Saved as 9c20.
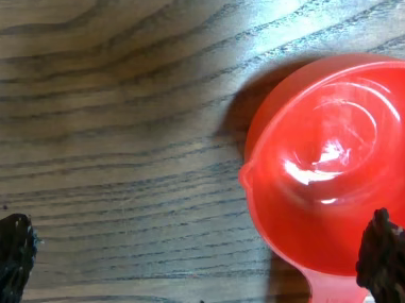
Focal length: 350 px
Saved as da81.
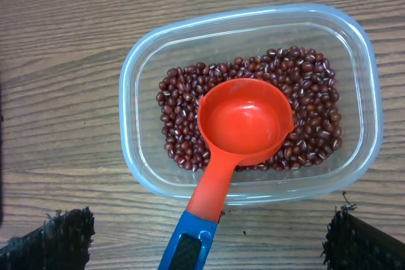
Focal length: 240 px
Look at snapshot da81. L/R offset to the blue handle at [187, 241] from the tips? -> For the blue handle at [187, 241]: 1.4 centimetres to the left.
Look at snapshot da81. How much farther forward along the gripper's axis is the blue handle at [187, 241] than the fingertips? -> About 2.3 centimetres, forward only.
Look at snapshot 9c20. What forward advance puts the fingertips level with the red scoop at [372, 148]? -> 2.6 centimetres forward.
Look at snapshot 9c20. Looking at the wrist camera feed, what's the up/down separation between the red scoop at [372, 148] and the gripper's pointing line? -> Roughly 1.2 centimetres up.
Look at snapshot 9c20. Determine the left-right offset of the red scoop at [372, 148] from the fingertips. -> It comes to 5.7 centimetres to the right.
